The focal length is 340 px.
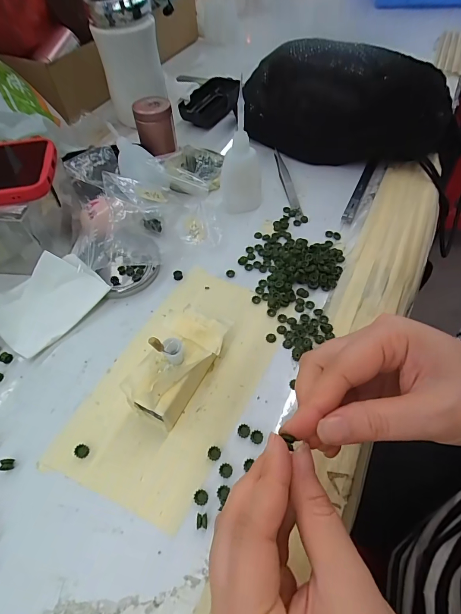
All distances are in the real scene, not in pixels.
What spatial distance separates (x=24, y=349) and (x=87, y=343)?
5.0cm

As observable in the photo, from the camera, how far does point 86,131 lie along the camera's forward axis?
0.50m

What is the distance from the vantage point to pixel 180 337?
253 mm

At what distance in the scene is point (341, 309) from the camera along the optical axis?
0.984 ft

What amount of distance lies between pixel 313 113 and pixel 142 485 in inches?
16.30

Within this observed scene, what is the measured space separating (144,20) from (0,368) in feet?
1.38

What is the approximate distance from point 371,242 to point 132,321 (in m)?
0.24

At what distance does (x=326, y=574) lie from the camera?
0.457 feet

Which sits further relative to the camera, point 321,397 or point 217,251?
point 217,251

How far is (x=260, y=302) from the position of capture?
309 millimetres

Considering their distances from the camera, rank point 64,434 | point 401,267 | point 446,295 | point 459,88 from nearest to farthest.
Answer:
point 64,434, point 401,267, point 459,88, point 446,295

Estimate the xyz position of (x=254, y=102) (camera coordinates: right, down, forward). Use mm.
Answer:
(28, -247, 417)

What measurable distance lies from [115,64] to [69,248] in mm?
255

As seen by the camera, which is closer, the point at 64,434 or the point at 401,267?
the point at 64,434

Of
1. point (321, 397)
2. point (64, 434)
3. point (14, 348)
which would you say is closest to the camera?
point (321, 397)

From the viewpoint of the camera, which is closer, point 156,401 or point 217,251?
point 156,401

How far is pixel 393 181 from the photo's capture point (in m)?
0.40

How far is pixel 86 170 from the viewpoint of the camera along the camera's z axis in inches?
14.88

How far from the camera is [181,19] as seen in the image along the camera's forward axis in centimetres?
64.7

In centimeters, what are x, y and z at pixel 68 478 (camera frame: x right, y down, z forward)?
(-10.8, 11.5, 23.0)

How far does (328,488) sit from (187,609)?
0.11 metres

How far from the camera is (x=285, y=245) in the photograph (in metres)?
0.35

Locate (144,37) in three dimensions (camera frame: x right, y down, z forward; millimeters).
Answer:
(-104, -326, 417)
